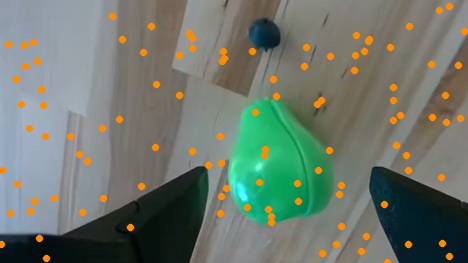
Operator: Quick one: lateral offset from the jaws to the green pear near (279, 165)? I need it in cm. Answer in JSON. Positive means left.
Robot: {"left_cm": 0.7}
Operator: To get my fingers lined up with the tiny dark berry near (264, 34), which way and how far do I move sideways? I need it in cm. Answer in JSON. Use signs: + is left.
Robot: {"left_cm": 1.3}
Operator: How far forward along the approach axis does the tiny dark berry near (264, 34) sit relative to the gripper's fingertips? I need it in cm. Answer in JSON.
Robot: {"result_cm": 3.8}
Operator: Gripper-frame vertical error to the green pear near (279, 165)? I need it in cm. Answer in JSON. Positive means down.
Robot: {"down_cm": -0.4}
